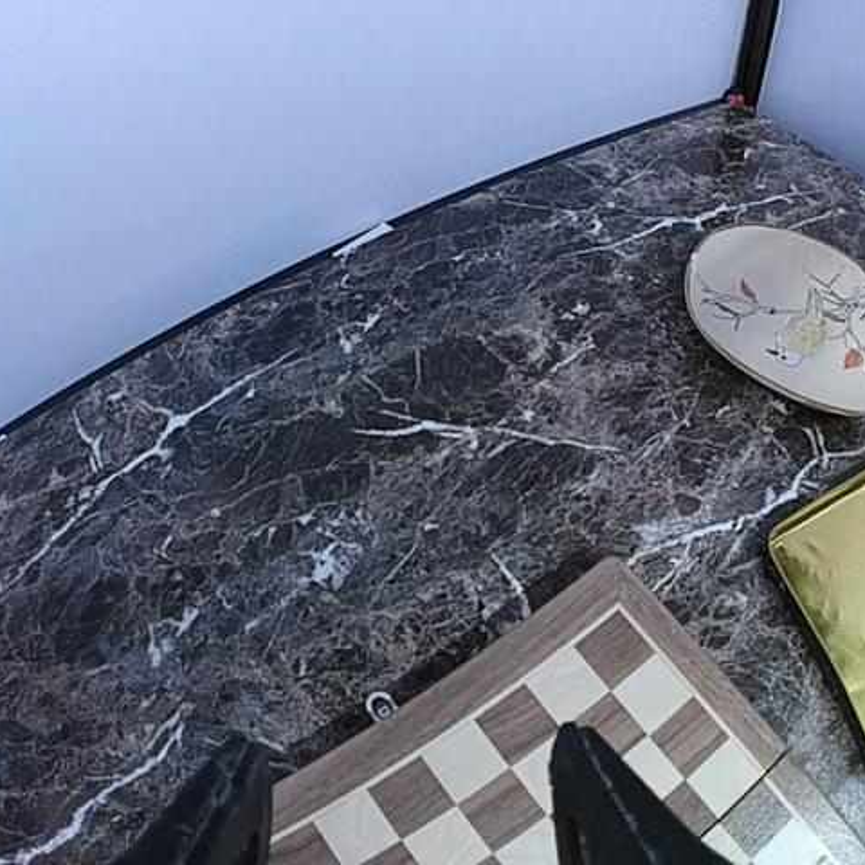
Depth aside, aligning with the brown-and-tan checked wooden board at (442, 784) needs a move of 1.8 cm to the right and 16.6 cm down.
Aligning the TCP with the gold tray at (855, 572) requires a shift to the right.
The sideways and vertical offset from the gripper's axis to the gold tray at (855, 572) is 27.7 cm to the right and 11.2 cm down.
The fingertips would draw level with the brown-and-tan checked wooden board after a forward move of 10.6 cm.
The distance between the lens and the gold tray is 30.1 cm.
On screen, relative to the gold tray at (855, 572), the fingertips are lower.
